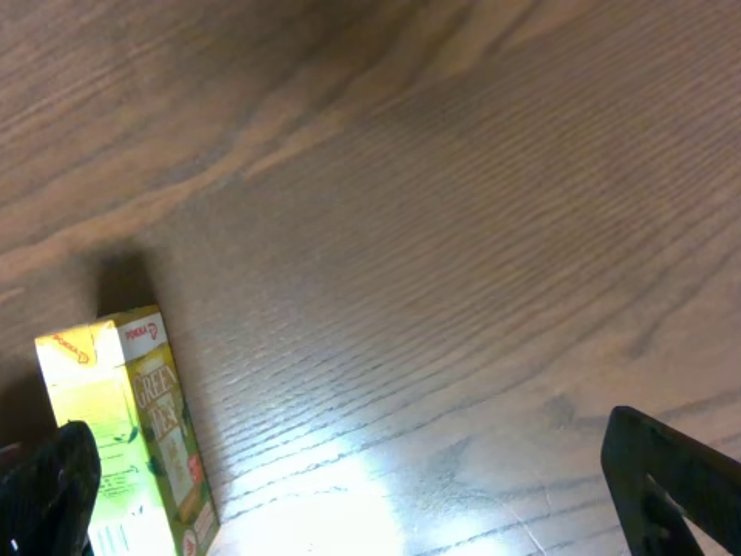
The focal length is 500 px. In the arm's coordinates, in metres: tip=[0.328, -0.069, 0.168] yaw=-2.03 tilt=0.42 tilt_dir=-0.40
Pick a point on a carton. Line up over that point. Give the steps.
Carton: pixel (105, 360)
Spot straight below the gripper: (349, 337)
Gap right in the image ~ -0.107 m
Gap up in the image ~ -0.005 m
Image right, in the arm's axes = (cos(yaw), sin(yaw)) = (cos(-2.03), sin(-2.03)) = (-0.443, -0.896)
Image up, in the arm's axes = (-sin(yaw), cos(yaw)) = (0.896, -0.443)
Move = gap right * image right + gap up * image up = -0.107 * (-0.443, -0.896) + (-0.005) * (0.896, -0.443) = (0.043, 0.098) m
Goal = tip + move = (0.328, -0.069) + (0.043, 0.098) = (0.371, 0.029) m
Distance to move = sqrt(0.043**2 + 0.098**2) = 0.107 m
Lined up before moving (within 0.02 m)? 0.107 >= 0.02, so no
